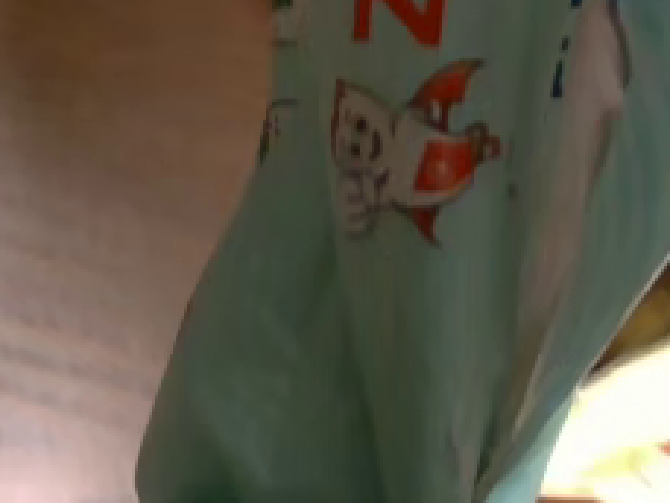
Along the camera's viewing axis, the spot at 136,209 is 19.0 cm out.
From the lens, the spot at 610,407 is about 21.0 cm away.
The spot at 57,431 appears at a camera distance of 19.9 cm.
The distance from the camera to the spot at 27,241 is 18.6 cm.
Straight-line distance, the spot at 604,428 to the spot at 57,431: 11.9 cm.
Seen from the camera, the spot at 106,305 lies at a depth of 19.5 cm.
The camera depth at the spot at 109,282 is 19.3 cm.
The camera is separated from the spot at 604,428 by 21.4 cm.
